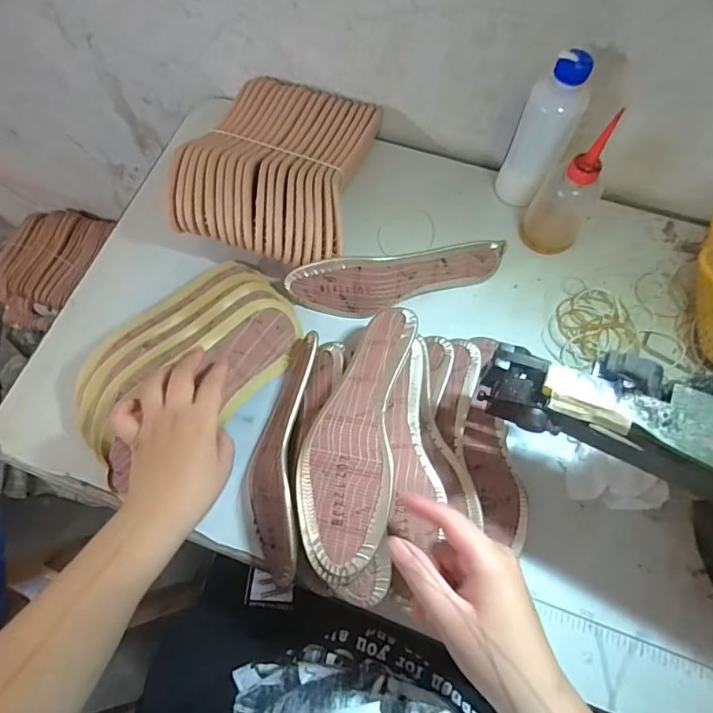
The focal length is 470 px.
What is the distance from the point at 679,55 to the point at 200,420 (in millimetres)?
532

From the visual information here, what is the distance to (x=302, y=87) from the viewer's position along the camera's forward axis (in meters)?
0.58

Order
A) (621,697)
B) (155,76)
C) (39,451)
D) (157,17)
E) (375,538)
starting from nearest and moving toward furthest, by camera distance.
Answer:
1. (375,538)
2. (621,697)
3. (39,451)
4. (157,17)
5. (155,76)

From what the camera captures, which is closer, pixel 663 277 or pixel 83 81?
pixel 663 277

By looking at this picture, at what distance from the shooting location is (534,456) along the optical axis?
48.1 cm

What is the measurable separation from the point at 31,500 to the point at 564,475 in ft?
4.30

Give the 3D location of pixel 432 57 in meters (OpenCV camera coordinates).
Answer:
(0.080, -0.318, 0.503)

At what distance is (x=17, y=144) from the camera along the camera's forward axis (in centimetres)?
94.6

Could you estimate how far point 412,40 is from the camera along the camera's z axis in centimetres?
49.3

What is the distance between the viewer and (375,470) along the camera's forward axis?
37.0cm

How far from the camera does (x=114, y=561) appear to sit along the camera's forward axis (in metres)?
0.36

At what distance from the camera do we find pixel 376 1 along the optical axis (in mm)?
466

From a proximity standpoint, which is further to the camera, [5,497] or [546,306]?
[5,497]

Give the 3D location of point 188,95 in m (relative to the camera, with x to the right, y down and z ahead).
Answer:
(-0.239, -0.371, 0.672)

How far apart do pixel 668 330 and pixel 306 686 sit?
49.1 cm

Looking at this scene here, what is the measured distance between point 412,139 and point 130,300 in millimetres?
400

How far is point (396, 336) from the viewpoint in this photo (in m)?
0.44

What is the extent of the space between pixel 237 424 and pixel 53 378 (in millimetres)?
212

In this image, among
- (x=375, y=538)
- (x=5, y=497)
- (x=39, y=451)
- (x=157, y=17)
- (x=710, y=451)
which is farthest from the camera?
(x=5, y=497)

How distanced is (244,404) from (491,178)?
1.330ft

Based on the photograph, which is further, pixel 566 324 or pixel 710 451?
pixel 566 324

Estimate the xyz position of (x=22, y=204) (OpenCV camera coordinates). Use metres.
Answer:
(-0.902, -0.411, 1.277)

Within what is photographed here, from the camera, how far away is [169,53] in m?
0.61
